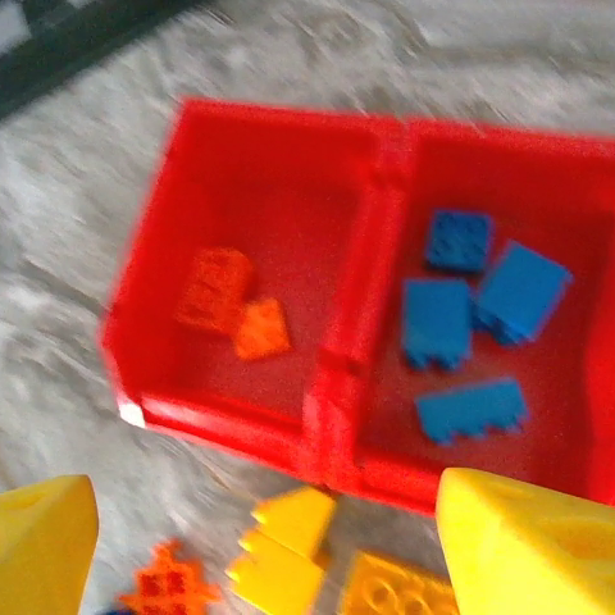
To bring the blue lego at x=467, y=410 to the middle of the view, should the viewport pan right or left? right
Turned upside down, would this picture show the blue lego at x=467, y=410 on the gripper's right? no
